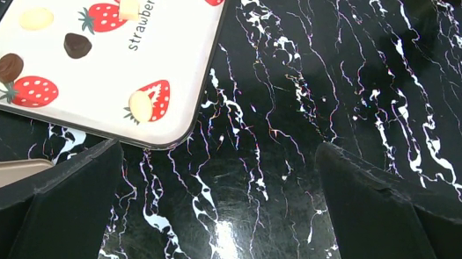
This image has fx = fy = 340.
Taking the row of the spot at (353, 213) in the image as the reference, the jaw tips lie above it.
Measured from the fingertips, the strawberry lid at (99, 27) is 35.8 centimeters away.
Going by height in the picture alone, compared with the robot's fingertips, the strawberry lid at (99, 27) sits higher.
